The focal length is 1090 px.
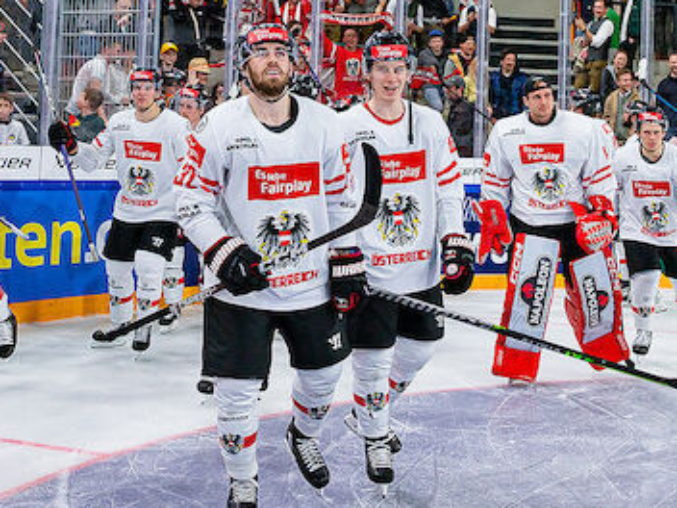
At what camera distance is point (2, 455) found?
4.71 m

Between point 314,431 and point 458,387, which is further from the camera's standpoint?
point 458,387

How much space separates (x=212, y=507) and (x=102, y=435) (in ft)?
3.99

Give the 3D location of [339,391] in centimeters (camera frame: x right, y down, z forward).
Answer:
(0, 77, 614)

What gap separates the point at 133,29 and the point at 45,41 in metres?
0.80

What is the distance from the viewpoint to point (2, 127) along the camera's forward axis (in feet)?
27.2

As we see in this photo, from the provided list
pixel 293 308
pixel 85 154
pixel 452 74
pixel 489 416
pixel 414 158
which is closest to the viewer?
pixel 293 308

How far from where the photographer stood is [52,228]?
824 centimetres

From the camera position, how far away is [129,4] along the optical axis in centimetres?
902

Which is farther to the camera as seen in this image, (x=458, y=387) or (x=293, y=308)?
(x=458, y=387)

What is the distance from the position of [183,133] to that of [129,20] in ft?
7.93

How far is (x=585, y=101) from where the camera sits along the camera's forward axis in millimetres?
9713

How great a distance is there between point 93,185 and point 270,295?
205 inches

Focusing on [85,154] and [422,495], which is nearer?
[422,495]

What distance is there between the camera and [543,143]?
6.12m

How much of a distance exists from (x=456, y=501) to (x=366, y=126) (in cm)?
158

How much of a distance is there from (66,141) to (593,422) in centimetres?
357

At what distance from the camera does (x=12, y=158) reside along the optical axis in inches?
308

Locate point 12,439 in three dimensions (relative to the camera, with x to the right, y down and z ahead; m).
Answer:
(-1.48, 0.84, 4.95)

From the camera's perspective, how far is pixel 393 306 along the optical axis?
4.33 m

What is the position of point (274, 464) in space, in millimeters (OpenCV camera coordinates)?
(-271, 883, 4587)

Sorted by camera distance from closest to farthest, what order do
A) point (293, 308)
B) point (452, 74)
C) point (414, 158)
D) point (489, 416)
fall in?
point (293, 308)
point (414, 158)
point (489, 416)
point (452, 74)

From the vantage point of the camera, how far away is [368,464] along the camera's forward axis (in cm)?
424
